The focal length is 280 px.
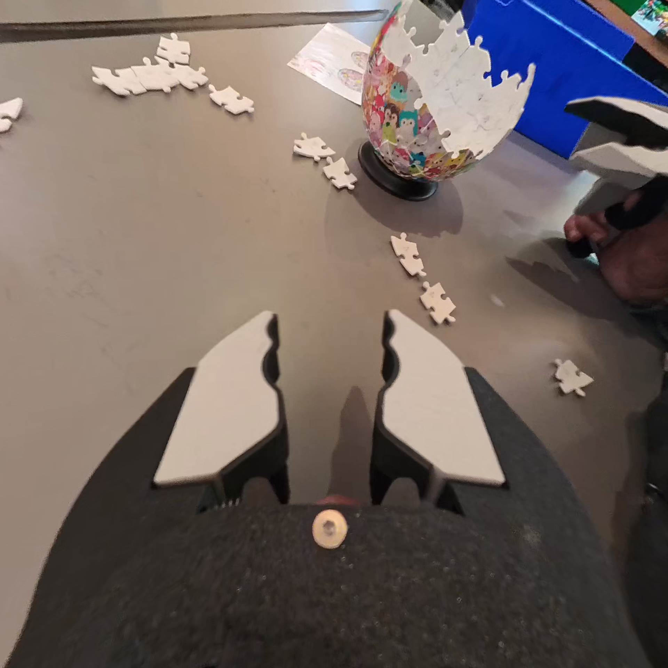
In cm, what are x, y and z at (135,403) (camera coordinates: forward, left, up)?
(14.3, 10.2, -3.6)

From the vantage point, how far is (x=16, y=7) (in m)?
0.221

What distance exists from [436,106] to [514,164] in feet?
0.525

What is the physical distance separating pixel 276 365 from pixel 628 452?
0.305 m

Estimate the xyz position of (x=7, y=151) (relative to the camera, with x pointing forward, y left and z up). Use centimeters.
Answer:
(17.4, 20.3, 11.3)

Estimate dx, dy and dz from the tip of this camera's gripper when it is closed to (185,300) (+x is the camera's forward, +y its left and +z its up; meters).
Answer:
(0.029, 0.089, 0.011)

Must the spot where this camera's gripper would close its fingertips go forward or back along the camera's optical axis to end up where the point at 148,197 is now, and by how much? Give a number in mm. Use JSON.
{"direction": "forward", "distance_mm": 48}

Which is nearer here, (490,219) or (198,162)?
(198,162)

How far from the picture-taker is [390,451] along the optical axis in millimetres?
70

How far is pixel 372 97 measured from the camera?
21.4cm

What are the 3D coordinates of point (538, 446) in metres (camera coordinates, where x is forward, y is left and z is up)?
(0.067, -0.049, -0.027)

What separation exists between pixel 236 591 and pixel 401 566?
26 mm

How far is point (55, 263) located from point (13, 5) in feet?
0.813

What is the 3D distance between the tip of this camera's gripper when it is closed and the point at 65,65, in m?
0.290

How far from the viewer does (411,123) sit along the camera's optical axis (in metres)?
0.203

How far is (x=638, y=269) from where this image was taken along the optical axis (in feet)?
0.933

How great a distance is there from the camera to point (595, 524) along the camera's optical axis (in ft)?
0.647

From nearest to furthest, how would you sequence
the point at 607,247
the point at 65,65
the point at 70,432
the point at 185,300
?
the point at 70,432, the point at 185,300, the point at 65,65, the point at 607,247

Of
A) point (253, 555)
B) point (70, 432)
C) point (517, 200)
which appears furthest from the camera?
point (517, 200)

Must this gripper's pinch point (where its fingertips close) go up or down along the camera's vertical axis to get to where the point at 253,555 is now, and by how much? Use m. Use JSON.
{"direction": "down", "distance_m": 0.046}

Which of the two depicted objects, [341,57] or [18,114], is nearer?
[18,114]

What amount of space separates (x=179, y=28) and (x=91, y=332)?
32.2 centimetres

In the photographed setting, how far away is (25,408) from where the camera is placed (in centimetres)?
13.0

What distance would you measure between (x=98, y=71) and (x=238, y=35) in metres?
0.165

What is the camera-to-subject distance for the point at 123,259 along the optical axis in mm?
170

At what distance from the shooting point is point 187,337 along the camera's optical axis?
163mm

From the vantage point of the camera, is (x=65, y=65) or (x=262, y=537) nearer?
(x=262, y=537)
